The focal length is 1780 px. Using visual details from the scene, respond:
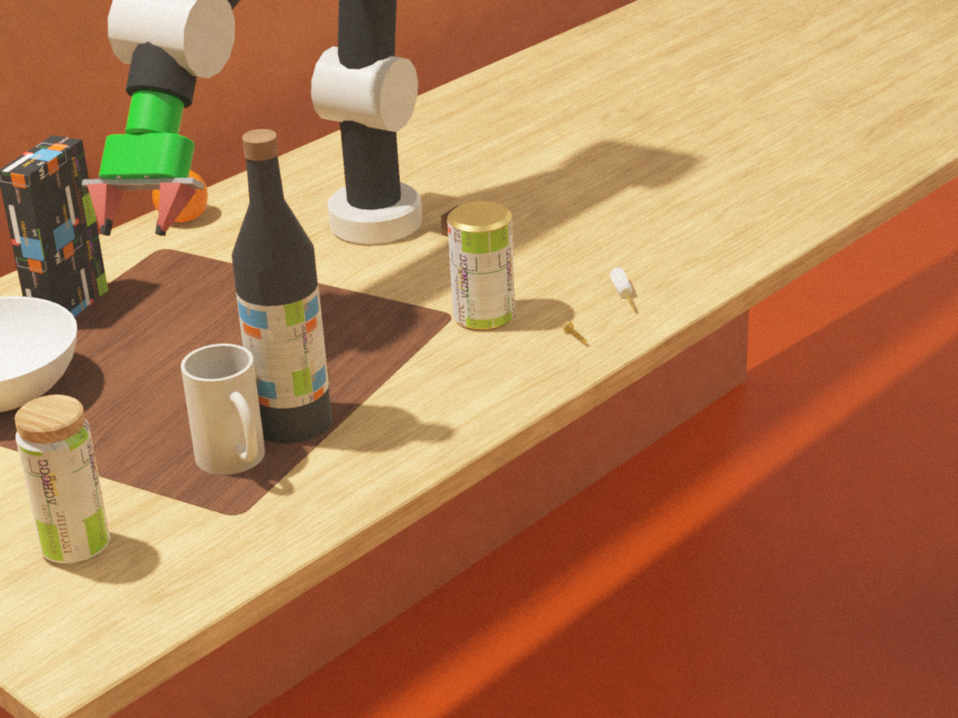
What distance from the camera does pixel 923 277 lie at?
386.5 centimetres

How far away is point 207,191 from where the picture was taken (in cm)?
210.1

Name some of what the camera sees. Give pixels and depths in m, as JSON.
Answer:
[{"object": "screwdriver", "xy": [622, 284], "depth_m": 1.899}, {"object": "jar", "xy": [61, 479], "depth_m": 1.492}]

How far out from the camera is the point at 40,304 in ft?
6.001

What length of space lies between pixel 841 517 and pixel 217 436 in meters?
1.755

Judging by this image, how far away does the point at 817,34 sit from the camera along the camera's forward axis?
99.99 inches

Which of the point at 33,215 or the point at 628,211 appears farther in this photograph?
the point at 628,211

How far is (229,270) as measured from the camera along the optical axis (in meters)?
2.000

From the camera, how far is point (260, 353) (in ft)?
5.392

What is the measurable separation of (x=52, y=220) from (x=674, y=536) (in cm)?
154.8

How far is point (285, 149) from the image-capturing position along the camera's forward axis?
2418mm

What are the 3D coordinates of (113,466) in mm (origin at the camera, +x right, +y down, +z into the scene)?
(-343, 101, 1671)

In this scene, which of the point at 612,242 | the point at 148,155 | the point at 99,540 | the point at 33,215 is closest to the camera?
the point at 99,540

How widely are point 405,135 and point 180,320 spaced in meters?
0.518

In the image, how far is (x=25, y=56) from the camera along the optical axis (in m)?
2.068

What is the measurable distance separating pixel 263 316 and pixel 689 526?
5.405 ft

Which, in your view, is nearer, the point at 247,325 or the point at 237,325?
the point at 247,325

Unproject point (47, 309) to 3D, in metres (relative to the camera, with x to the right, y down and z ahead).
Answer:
(-0.443, -0.051, 1.826)
